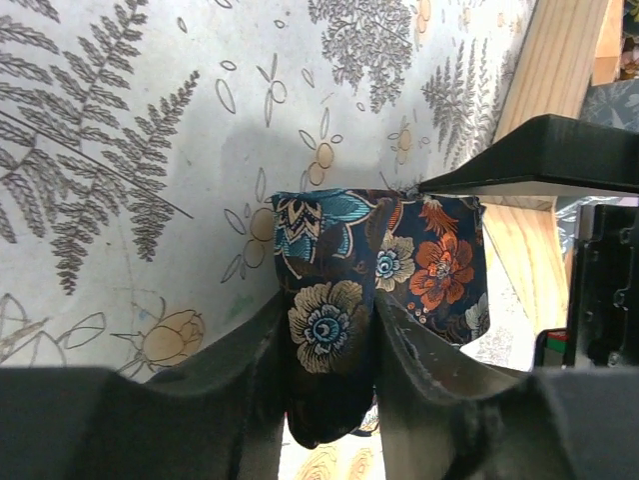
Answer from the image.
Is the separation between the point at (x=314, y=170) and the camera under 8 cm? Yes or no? no
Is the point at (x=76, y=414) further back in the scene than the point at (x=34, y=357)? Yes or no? no
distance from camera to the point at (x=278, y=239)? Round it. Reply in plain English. Approximately 12 cm.
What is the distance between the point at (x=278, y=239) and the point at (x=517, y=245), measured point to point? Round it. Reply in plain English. About 27 cm apart.
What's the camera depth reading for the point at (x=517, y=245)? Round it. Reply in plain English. The depth is 33 cm.
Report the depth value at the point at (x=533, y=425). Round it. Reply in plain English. That's 3 cm.
